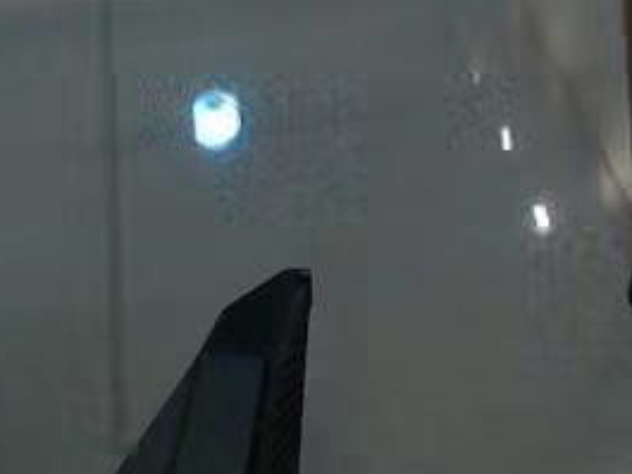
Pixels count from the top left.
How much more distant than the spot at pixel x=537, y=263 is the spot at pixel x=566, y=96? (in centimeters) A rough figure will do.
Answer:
17
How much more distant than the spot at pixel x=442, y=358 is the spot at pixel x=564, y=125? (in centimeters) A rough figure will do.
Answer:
20
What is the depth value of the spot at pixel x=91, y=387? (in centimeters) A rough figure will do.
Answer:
92
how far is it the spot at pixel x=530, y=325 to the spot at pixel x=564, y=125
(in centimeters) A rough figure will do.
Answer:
30
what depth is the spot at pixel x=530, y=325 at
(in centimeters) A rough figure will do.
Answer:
93
